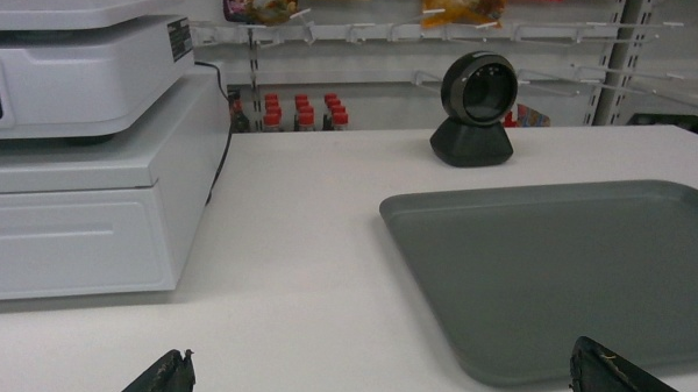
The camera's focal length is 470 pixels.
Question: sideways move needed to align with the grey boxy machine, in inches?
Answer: 6.3 inches to the left

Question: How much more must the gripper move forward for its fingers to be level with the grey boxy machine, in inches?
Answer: 8.7 inches

